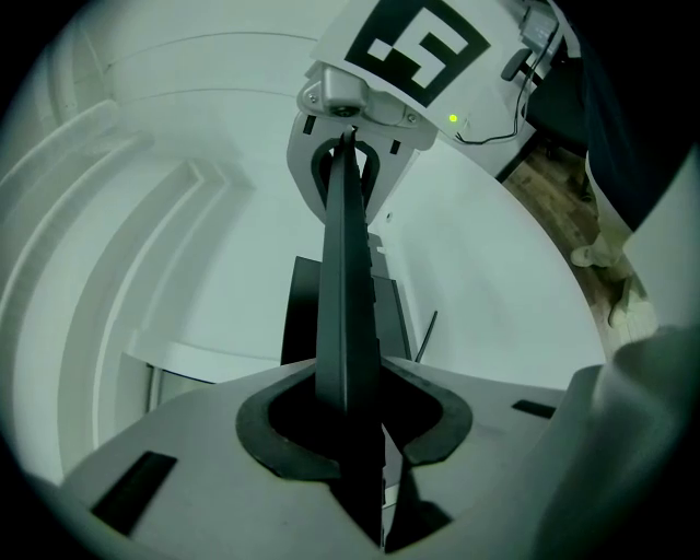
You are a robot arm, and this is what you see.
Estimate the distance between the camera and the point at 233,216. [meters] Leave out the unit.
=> 0.726
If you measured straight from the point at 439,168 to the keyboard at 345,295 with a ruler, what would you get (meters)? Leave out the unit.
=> 0.844
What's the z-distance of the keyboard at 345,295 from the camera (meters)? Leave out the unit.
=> 0.082
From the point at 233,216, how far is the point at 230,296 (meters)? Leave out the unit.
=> 0.460
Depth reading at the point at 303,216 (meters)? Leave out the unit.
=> 0.888
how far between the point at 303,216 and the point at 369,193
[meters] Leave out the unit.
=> 0.838
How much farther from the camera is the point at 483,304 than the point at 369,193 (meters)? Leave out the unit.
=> 0.245
